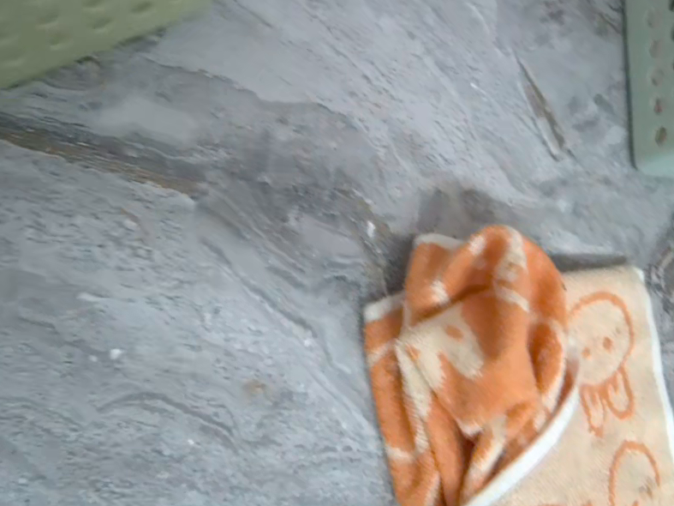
How far off is the towel at pixel (533, 478) from whoever took this picture?
Around 22.1 cm.

Along the viewing direction, how far away is the spot at pixel (405, 484)?
Looks like 24.1 cm.

Estimate the camera's range to the spot at pixel (129, 461).
About 22.1 cm.

How far off is the spot at pixel (444, 327) from whoever took this picture?
About 22.3 cm.

Tell me if the spot at pixel (282, 313) is beyond 40 cm from the camera. Yes or no?
no

Looking at this photo, what's the depth of the spot at pixel (366, 167)?
Approximately 26.1 cm.

how far away is the spot at pixel (441, 450) from the camera in this shot
Estimated at 23.2 cm.

What's the length of the vector from the spot at pixel (366, 167) to the towel at pixel (533, 478)?
I get 14.3 cm.

